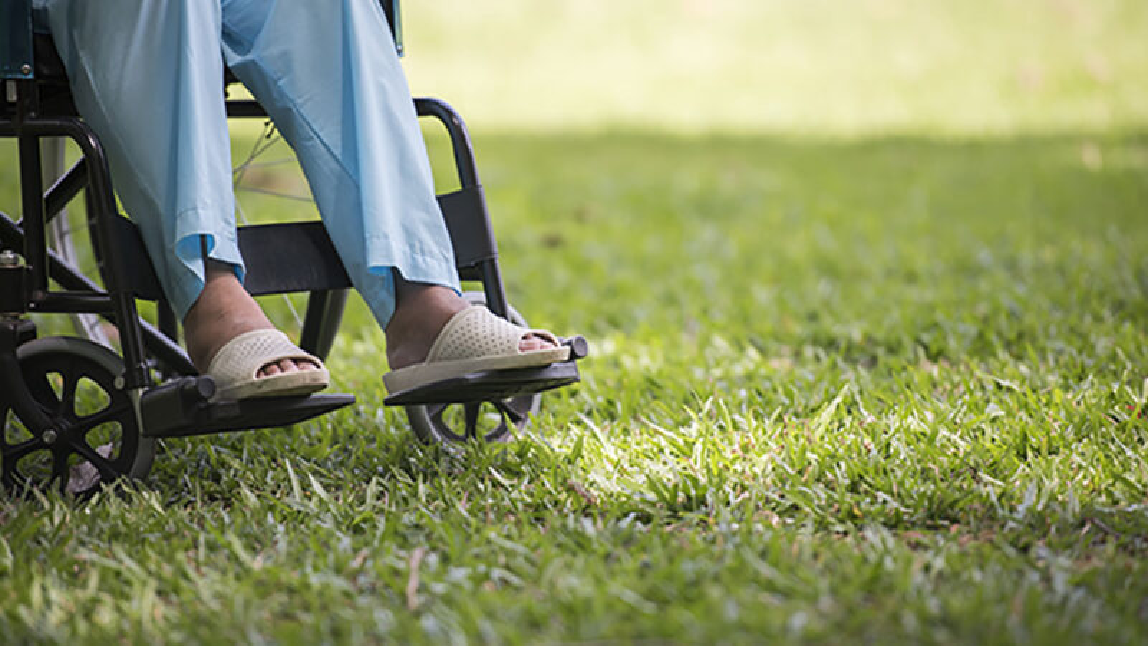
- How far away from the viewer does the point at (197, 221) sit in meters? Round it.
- 1.8 meters
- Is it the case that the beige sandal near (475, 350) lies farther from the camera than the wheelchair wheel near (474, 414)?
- No
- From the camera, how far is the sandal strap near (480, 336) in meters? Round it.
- 1.9 meters
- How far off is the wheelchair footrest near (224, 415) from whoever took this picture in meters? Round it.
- 1.8 meters
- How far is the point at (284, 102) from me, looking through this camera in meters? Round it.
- 2.0 meters
